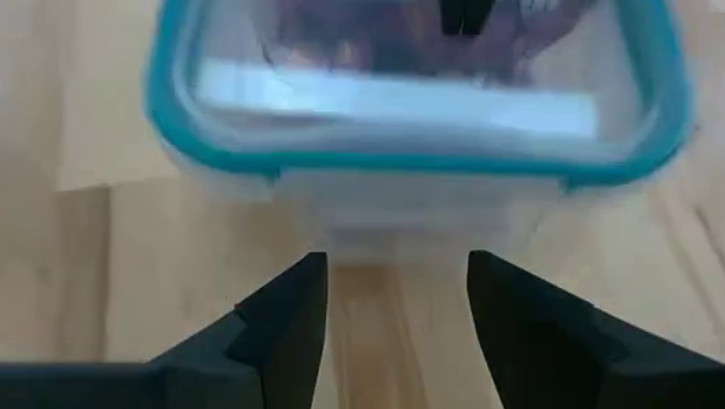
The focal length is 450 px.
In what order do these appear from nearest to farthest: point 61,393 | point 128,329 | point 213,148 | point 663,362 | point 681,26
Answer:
point 61,393, point 663,362, point 213,148, point 128,329, point 681,26

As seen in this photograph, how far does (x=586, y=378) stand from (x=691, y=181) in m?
0.137

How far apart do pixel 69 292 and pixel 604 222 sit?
0.181 m

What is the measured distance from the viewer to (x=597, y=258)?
14.9 centimetres

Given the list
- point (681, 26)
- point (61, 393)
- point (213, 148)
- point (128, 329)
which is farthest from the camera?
point (681, 26)

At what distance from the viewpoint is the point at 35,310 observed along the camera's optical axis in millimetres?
141

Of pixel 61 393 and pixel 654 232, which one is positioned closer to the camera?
pixel 61 393

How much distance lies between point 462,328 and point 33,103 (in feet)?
0.594

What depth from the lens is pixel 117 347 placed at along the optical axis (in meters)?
0.137

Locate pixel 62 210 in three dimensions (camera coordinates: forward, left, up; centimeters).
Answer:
(15.5, 10.5, -0.2)

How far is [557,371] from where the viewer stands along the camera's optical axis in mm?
69

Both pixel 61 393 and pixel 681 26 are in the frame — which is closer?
pixel 61 393

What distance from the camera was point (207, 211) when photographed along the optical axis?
0.155 meters

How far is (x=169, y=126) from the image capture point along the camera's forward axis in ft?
0.320

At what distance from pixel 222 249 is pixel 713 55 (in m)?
0.211

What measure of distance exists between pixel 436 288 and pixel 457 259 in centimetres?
1.2

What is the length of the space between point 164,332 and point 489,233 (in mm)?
109

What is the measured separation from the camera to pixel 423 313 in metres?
0.142

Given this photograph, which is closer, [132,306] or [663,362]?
[663,362]

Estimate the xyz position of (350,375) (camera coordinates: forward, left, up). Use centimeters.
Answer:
(13.5, 0.4, -5.1)

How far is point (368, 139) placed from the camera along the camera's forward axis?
0.098 meters

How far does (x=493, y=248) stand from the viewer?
150mm

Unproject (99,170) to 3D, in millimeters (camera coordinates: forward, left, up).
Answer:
(161, 96, 13)
